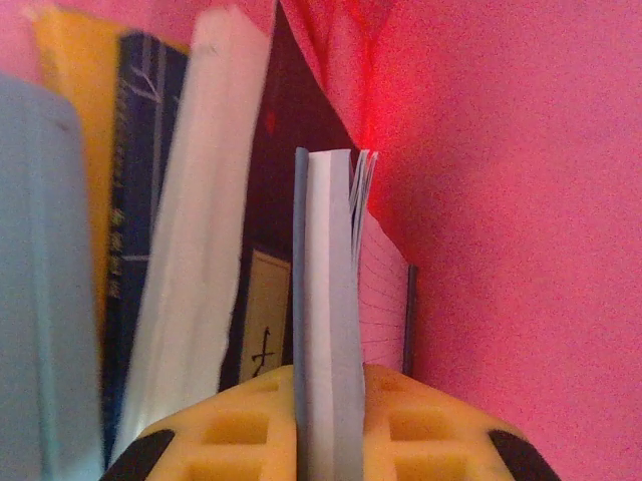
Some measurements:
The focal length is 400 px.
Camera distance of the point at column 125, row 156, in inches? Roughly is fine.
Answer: 4
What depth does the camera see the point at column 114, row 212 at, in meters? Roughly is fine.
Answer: 0.11
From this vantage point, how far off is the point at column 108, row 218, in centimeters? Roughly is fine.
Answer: 11
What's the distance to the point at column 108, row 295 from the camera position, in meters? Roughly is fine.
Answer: 0.11
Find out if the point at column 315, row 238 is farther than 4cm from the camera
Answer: yes
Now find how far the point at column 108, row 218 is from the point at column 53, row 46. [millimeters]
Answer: 47
